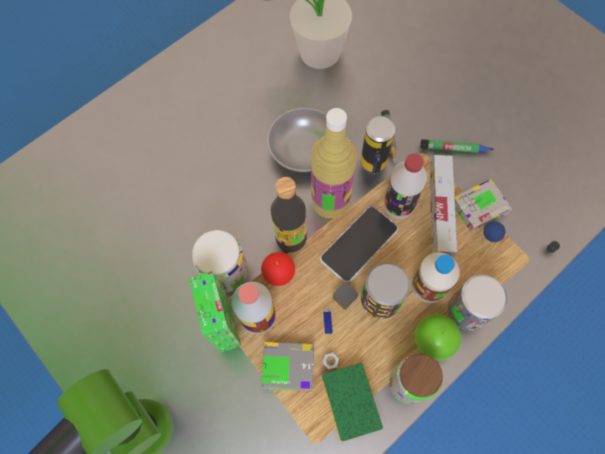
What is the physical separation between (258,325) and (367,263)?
0.812 ft

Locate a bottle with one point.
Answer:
(405, 187)

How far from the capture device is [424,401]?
0.953m

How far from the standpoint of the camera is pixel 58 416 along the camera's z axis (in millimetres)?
1638

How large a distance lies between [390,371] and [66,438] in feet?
1.756

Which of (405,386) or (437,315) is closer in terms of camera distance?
(405,386)

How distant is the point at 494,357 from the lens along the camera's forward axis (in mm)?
1676

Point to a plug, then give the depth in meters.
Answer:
[327,321], 1.000 meters

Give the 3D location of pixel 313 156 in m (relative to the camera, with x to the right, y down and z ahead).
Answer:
(0.018, -0.116, 0.912)

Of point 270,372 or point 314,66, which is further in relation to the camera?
point 314,66

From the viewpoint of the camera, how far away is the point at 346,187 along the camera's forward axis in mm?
968

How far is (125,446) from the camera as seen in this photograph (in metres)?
0.800

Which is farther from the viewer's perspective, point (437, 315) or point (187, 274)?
point (187, 274)

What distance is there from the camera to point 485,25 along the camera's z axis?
1244mm

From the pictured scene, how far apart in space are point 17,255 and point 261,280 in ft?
1.552

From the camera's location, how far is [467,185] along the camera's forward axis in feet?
3.612

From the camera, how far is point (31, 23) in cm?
217.6

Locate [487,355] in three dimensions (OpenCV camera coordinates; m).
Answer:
(0.560, 0.389, 1.679)

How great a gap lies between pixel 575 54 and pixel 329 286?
0.753 metres
